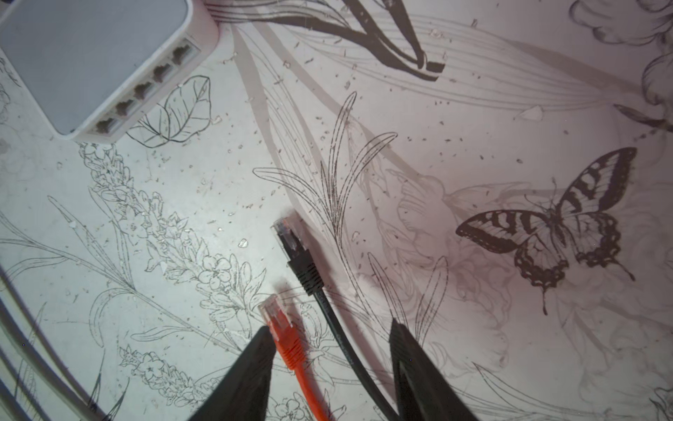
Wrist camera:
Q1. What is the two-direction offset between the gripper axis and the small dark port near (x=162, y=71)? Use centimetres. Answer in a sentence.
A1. The gripper should go 8.8 cm to the left and 9.0 cm up.

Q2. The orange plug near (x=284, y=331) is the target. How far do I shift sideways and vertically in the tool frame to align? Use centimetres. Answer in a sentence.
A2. It's 2.5 cm to the left and 3.6 cm down in the gripper's frame.

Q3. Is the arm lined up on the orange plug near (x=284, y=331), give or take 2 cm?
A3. No

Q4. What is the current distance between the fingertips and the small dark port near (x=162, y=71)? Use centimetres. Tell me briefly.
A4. About 15.0 cm straight-line.

